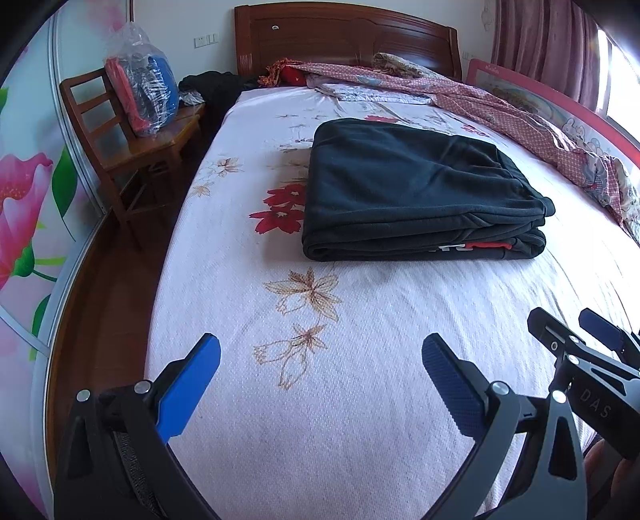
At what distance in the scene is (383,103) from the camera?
728 millimetres

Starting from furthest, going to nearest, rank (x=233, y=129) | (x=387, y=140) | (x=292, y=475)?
1. (x=233, y=129)
2. (x=387, y=140)
3. (x=292, y=475)

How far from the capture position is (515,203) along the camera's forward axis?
7.81 inches

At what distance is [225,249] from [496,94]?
2.084 metres

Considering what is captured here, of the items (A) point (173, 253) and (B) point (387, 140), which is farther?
(B) point (387, 140)

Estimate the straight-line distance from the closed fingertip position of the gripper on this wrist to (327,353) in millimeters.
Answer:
36

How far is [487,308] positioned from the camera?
0.179m

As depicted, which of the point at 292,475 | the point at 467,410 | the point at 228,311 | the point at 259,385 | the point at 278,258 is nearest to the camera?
the point at 467,410

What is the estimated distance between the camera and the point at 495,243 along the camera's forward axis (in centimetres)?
20.7

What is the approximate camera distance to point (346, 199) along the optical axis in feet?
0.697

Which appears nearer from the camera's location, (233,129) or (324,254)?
(324,254)

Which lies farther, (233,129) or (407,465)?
(233,129)

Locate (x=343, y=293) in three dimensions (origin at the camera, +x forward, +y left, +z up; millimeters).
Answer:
(192, -18, -19)

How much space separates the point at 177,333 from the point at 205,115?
1303 mm

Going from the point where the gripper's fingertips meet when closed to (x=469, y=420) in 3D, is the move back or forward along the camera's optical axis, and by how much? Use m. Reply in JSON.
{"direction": "back", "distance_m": 0.069}

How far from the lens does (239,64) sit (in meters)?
1.103

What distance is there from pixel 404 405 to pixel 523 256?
0.750 ft

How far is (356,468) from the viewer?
108 millimetres

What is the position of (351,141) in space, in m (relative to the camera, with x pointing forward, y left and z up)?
(0.272, -0.038, 0.157)

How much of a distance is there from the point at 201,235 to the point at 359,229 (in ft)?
0.534

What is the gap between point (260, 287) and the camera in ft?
0.637

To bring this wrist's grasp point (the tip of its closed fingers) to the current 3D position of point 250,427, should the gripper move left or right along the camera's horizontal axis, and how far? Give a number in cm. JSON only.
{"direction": "left", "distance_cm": 4.3}

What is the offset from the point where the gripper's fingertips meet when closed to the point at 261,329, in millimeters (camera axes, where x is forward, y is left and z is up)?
(40, 42, -8)

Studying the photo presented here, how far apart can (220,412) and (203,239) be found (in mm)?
168

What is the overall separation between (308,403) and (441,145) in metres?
0.336

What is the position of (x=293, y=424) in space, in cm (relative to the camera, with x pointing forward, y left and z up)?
(12.7, 1.6, -9.4)

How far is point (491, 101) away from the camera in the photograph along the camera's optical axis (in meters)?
0.681
